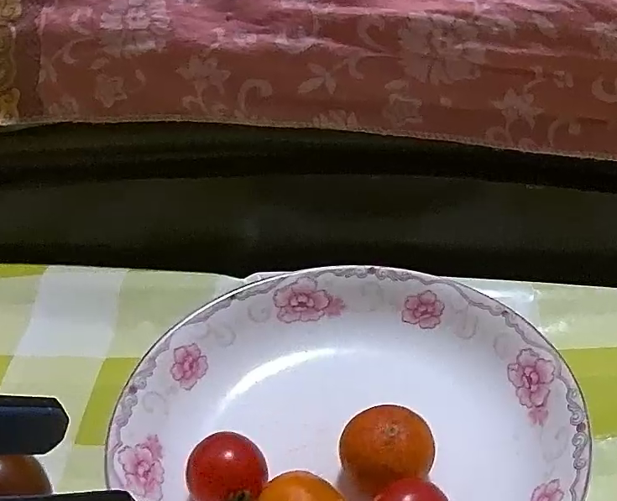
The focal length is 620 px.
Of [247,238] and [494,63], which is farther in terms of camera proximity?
[247,238]

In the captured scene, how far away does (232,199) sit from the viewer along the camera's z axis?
1.118 ft

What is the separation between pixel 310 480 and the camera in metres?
0.199

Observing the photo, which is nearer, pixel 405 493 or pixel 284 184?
pixel 405 493

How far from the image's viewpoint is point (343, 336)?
28.5 centimetres

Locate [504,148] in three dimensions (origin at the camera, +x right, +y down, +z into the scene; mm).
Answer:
(101, -56, 315)

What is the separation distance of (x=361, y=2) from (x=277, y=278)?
146mm

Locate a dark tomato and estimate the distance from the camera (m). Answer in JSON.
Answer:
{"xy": [2, 475], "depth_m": 0.203}

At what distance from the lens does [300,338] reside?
0.285 metres

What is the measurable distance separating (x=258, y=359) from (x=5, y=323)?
16.0cm

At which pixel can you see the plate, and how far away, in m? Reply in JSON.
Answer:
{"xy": [308, 298], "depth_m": 0.290}

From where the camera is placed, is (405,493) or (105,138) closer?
(405,493)

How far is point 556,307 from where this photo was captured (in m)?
0.300

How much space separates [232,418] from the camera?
0.838 ft

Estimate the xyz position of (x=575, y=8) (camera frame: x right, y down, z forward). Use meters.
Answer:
(0.129, -0.130, 0.282)

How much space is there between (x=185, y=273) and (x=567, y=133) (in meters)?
0.218

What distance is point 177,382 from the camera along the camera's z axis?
0.842 ft

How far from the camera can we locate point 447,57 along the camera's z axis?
0.300m

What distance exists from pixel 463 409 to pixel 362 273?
0.080m
